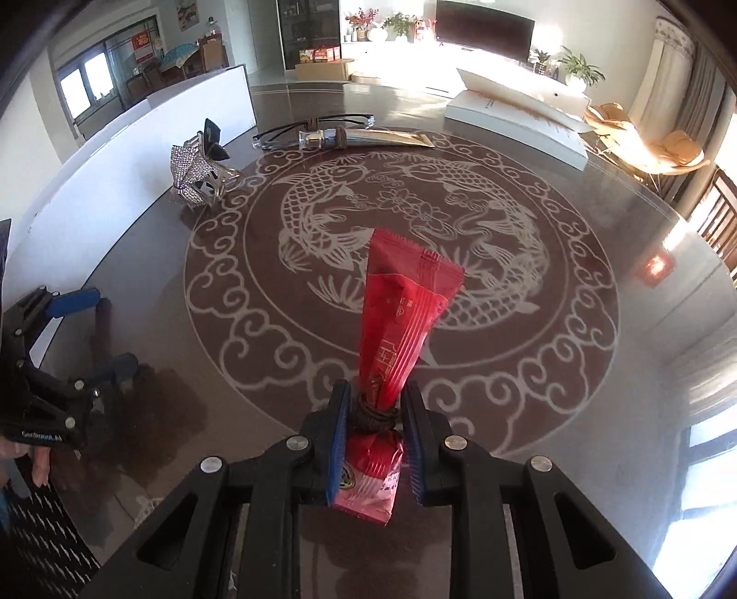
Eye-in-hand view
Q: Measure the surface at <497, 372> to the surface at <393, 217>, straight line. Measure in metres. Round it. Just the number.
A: 0.14
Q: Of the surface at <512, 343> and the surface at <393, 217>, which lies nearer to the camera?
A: surface at <512, 343>
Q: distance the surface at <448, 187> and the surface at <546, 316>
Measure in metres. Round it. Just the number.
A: 0.15
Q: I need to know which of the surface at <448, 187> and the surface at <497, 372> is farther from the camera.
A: surface at <448, 187>
